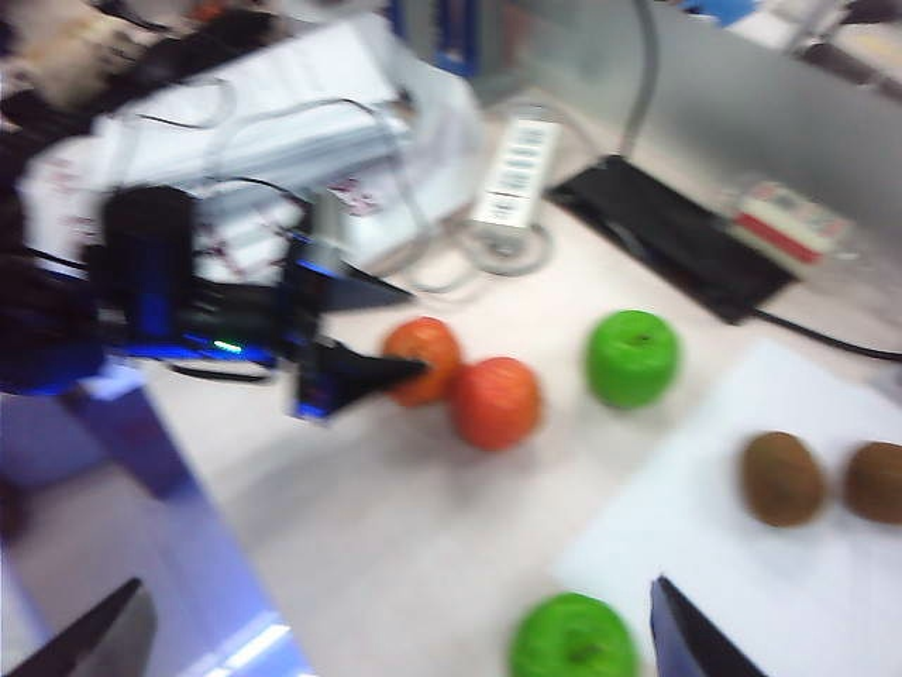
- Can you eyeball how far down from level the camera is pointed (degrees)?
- Approx. 52°.
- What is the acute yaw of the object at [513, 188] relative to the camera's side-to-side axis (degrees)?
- Approx. 75°.
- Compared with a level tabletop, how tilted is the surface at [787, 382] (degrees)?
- Approx. 1°.
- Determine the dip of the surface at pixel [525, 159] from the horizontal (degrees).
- Approx. 3°.
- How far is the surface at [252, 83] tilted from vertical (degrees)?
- Approx. 88°.
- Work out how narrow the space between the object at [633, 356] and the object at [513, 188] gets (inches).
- Approx. 6.0 inches.
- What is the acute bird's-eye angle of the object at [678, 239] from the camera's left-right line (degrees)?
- Approx. 53°.
